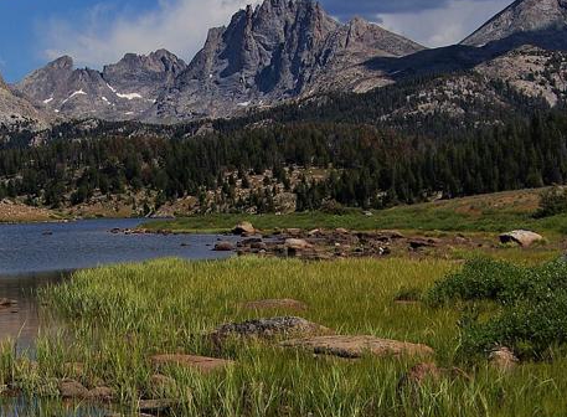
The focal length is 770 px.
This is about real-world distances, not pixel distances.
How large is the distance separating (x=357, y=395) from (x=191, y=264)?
35.3 metres

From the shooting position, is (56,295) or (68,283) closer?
(56,295)

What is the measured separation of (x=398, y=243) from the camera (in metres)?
70.1

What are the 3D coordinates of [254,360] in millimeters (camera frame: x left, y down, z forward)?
(589, 3128, 15772)

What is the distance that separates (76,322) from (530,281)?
49.9ft

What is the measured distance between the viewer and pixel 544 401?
12.5 meters

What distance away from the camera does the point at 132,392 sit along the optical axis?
14.7 m

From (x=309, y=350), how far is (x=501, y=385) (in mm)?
4973

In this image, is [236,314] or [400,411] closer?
[400,411]

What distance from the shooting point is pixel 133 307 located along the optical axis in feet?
91.1

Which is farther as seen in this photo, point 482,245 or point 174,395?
point 482,245

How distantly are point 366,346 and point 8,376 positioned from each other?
8.06m

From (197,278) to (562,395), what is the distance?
83.5ft

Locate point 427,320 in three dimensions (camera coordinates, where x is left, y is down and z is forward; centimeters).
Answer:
(-405, 317, 2178)

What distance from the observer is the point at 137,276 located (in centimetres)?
4030

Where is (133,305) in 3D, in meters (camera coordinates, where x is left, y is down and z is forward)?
(5.53, 3.59, 28.05)

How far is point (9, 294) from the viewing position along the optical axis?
38.6m

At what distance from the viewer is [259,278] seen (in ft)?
116

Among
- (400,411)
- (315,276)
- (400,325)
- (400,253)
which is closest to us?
(400,411)

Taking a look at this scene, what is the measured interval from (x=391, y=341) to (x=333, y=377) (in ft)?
12.8

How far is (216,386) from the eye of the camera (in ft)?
46.3

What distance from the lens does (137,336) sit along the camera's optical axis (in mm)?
20974

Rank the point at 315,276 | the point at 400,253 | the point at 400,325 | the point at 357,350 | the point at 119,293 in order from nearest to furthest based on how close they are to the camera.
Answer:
the point at 357,350 < the point at 400,325 < the point at 119,293 < the point at 315,276 < the point at 400,253
